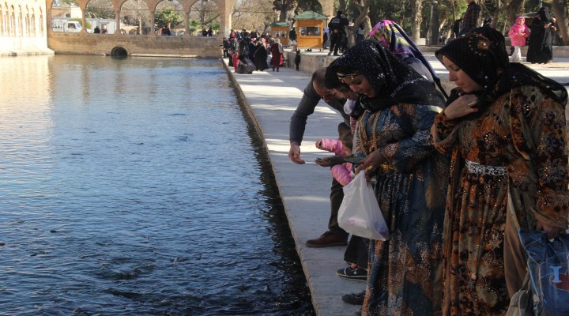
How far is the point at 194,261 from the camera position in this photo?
517 centimetres

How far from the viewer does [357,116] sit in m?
3.20

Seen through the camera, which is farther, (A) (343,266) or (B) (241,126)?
(B) (241,126)

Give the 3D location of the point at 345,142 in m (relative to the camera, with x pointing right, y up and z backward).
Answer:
(0.31, 0.08, -3.84)

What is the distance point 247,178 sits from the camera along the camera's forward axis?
8031 millimetres

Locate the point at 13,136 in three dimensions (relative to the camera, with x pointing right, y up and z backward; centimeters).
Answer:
(-385, 31, -1080)

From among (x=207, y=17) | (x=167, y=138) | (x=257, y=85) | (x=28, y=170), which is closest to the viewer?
(x=28, y=170)

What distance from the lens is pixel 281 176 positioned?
692 cm

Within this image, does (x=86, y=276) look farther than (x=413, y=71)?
Yes

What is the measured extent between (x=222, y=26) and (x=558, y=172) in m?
49.4

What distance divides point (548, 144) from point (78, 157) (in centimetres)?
755

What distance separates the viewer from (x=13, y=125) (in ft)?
39.4

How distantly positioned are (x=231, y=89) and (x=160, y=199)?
14100 millimetres

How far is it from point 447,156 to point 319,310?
1179mm

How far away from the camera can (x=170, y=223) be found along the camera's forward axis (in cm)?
614

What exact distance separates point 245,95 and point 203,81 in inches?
349

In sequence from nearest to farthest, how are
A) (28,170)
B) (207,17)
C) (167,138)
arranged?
(28,170)
(167,138)
(207,17)

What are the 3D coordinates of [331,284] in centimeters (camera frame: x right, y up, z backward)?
(25, -66, -396)

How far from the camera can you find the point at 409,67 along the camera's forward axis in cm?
297

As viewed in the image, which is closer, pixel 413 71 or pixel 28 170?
pixel 413 71

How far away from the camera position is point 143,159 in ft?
29.5

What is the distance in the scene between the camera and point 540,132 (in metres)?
2.30

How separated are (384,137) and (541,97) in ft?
2.38
